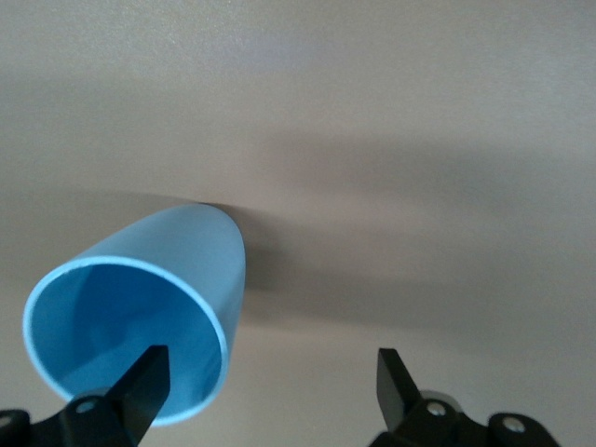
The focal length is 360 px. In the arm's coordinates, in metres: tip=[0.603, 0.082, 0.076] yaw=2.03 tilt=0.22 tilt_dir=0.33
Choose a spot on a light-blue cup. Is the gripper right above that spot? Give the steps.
Light-blue cup: pixel (135, 312)
Going straight down, the gripper lands at: (286, 275)
Offset right in the picture ≈ -0.077 m
Offset up in the picture ≈ 0.005 m (measured in the arm's xy plane; from this camera angle, the point appears below the landing spot)
Picture right, in the arm's axes = (cos(yaw), sin(yaw)) = (cos(2.03), sin(2.03)) = (-0.443, 0.896)
Picture up, in the arm's axes = (-sin(yaw), cos(yaw)) = (-0.896, -0.443)
Move = offset right × picture right + offset up × picture up = -0.077 × (-0.443, 0.896) + 0.005 × (-0.896, -0.443) = (0.030, -0.071) m
Goal = tip + move = (0.603, 0.082) + (0.030, -0.071) = (0.633, 0.011) m
Distance to move = √(0.030² + (-0.071)²) = 0.077 m
Lined up (within 0.02 m)? 0.077 ≥ 0.02, so no
